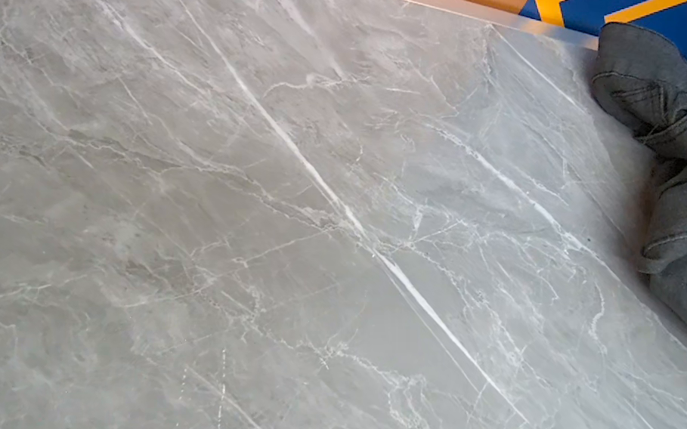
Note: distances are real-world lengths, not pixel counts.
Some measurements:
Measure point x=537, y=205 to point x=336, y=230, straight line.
16.1cm
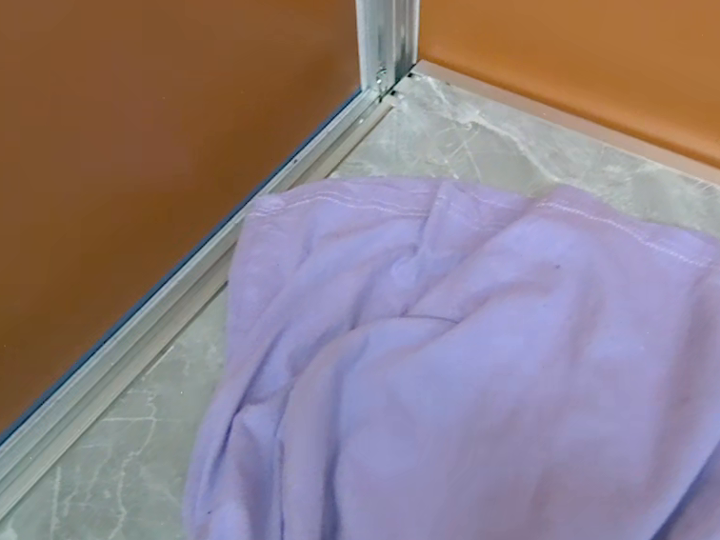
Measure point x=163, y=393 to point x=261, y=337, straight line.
6.0cm
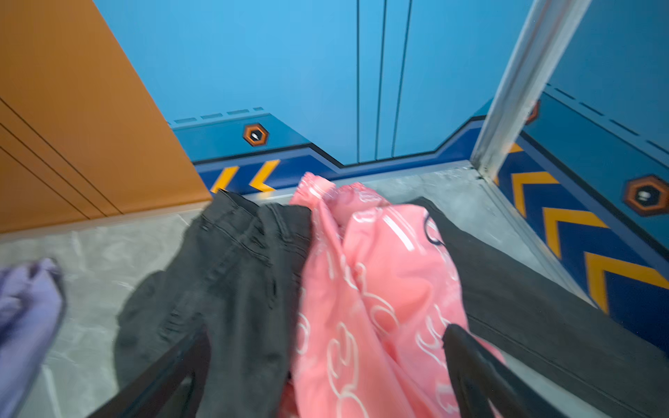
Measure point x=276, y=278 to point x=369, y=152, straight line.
32.6cm
